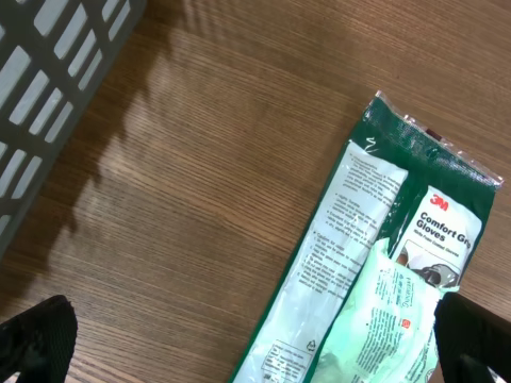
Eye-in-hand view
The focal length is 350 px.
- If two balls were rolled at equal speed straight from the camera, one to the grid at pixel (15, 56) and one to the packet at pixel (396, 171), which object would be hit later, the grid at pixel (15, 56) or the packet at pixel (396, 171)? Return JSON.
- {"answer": "the packet"}
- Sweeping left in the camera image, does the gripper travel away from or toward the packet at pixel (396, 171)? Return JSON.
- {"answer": "away from"}
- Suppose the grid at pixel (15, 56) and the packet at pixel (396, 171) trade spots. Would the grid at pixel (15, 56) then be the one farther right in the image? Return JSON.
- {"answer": "yes"}
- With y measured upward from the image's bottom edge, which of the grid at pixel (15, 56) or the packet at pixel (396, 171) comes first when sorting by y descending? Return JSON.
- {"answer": "the grid"}
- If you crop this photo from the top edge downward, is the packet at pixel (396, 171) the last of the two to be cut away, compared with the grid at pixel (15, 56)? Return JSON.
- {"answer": "yes"}
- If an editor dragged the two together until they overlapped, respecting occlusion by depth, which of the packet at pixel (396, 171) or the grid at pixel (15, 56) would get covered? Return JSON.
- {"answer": "the packet"}
